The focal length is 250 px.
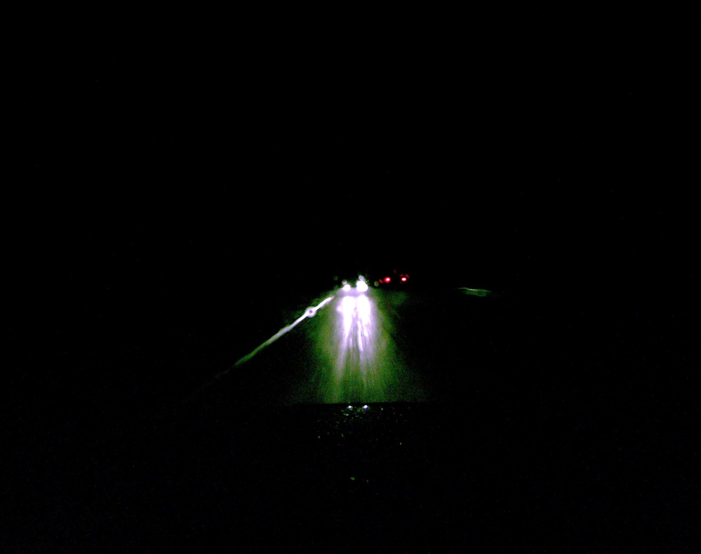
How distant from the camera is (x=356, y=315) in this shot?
10.7 metres

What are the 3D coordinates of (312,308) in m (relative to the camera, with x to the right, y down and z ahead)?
(-2.08, 1.53, 13.04)

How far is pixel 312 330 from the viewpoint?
8074mm

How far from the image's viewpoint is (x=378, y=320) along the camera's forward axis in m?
9.29

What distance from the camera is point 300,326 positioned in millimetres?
8915

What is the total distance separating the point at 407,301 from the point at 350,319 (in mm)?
7058

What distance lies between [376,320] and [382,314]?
1.33 m

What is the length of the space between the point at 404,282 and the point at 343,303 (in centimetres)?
799

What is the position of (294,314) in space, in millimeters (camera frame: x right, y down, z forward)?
(-2432, 1481, 10404)

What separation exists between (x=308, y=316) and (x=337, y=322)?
2.06 metres

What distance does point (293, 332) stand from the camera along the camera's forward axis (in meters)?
7.99

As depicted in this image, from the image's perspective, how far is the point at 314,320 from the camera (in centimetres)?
1015

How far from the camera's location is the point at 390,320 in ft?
30.4

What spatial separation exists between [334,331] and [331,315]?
11.5 ft

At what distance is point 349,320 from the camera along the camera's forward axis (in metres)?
9.72

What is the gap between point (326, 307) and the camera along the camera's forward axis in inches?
568

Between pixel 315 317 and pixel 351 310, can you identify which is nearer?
pixel 315 317

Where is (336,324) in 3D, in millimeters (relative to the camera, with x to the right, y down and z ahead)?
(-565, 1653, 9080)

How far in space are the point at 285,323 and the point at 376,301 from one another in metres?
9.27
